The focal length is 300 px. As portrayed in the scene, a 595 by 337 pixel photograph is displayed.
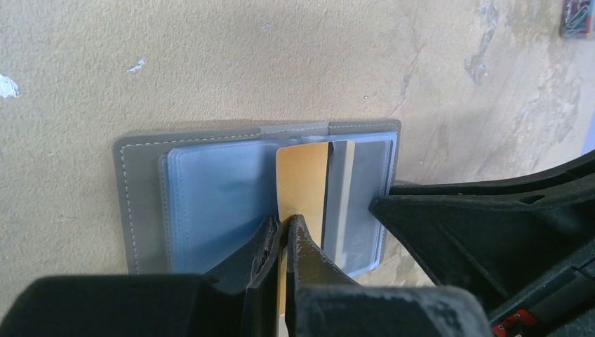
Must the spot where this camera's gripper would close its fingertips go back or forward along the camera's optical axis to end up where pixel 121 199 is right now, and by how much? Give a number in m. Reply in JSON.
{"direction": "back", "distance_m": 0.032}

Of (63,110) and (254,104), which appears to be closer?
(63,110)

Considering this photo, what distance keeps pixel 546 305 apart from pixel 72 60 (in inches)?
8.10

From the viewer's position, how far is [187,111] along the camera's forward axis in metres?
0.121

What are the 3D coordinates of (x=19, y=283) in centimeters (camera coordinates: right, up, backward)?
(-9.9, -3.9, -10.5)

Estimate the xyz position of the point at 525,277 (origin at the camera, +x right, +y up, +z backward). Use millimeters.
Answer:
(101, -48, -135)

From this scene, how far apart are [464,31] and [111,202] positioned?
0.238m

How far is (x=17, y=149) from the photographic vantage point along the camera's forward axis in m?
0.095

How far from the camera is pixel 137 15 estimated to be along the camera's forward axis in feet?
0.339

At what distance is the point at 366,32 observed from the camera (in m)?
0.162

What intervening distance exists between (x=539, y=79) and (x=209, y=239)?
1.151 feet

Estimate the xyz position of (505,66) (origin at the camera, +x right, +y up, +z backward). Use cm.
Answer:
(17.5, 9.0, -25.6)

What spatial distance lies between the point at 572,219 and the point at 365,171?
0.315ft

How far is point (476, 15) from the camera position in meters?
0.213

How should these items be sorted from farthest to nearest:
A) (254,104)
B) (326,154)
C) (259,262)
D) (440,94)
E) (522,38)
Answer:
1. (522,38)
2. (440,94)
3. (326,154)
4. (254,104)
5. (259,262)

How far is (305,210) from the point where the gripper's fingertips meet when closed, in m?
0.019

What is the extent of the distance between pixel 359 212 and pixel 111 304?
0.169m

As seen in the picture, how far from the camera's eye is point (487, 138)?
273 millimetres

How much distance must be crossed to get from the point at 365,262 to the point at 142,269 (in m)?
0.140

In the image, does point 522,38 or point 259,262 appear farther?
point 522,38

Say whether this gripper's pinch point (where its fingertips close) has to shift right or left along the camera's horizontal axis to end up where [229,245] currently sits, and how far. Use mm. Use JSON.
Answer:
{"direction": "left", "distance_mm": 28}

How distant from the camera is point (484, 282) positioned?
0.145 m

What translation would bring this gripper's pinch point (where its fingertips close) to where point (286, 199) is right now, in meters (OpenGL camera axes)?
(0.000, 0.011, -0.006)

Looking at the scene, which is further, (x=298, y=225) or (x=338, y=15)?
(x=338, y=15)

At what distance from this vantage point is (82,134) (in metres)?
0.104

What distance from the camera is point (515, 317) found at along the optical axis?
0.448 ft

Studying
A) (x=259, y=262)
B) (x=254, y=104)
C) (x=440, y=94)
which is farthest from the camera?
(x=440, y=94)
